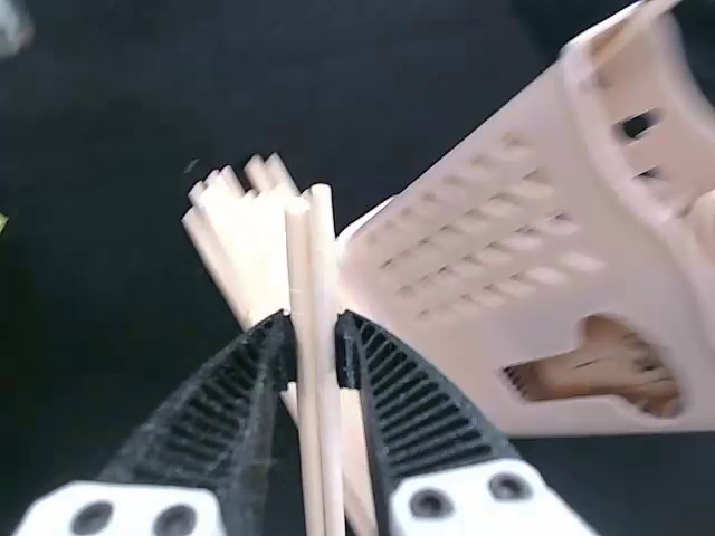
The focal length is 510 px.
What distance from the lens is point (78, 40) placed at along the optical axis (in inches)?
10.75

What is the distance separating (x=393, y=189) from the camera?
333mm

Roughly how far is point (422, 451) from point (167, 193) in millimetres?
220

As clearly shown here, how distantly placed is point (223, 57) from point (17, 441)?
0.756 ft

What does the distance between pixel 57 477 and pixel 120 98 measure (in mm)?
187

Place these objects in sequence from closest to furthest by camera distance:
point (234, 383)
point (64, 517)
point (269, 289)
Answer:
point (64, 517) < point (234, 383) < point (269, 289)

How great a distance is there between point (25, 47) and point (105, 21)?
4.5cm

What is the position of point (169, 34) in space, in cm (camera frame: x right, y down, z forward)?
(-10.7, -13.3, 29.9)

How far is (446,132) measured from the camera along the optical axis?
374mm

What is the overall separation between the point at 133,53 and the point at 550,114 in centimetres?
23.2

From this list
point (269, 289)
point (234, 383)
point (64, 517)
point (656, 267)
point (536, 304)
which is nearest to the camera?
point (64, 517)

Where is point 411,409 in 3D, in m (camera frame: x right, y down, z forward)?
(0.011, 0.028, 0.095)

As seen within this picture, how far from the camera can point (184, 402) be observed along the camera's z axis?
95 mm

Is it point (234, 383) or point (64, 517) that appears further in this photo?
point (234, 383)

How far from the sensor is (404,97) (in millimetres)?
368

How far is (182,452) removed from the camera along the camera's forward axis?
85 mm

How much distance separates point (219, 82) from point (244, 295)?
0.132m

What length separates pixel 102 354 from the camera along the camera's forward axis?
0.228 metres

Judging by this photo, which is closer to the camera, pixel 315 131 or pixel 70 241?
pixel 70 241

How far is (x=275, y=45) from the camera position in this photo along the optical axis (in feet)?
1.085

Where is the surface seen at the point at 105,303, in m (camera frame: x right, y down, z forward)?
(-0.114, 0.019, 0.236)

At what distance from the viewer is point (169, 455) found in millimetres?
84
